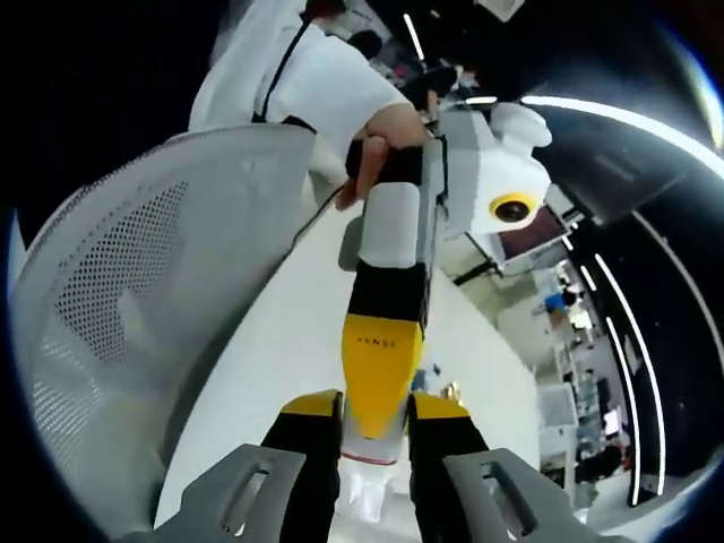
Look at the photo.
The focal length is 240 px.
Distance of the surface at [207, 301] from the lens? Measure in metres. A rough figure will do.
0.21 m
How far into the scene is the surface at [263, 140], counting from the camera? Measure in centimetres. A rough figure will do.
16 cm
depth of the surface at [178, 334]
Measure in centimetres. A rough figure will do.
18 cm
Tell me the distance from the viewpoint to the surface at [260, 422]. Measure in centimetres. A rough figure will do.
20 cm
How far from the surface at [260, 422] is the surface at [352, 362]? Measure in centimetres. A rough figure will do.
20 cm
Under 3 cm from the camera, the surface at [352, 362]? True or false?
false
